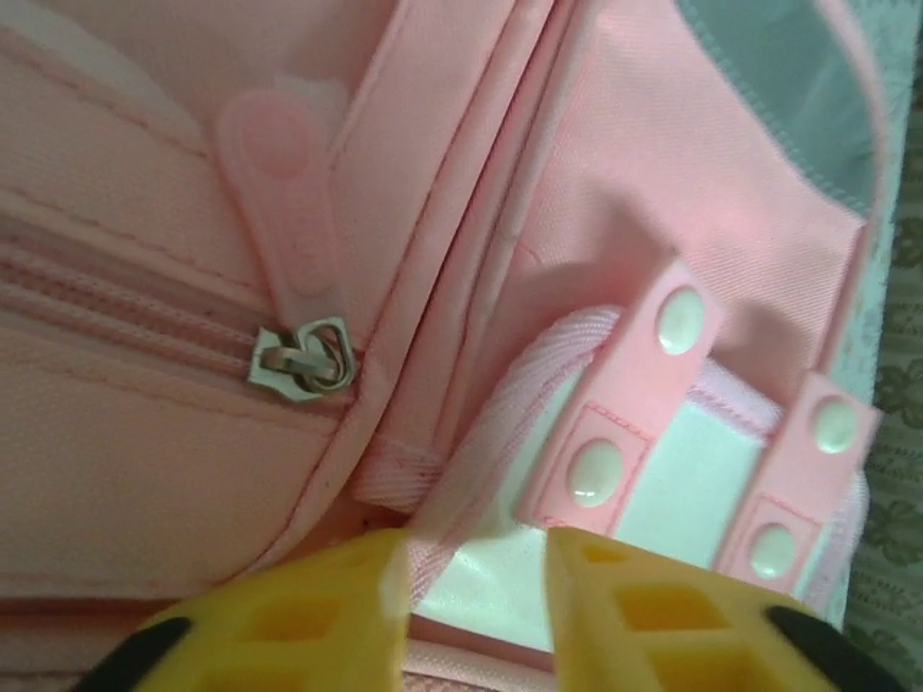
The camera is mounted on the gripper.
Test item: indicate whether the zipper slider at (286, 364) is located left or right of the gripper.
left
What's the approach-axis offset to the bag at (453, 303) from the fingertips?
0.7 in
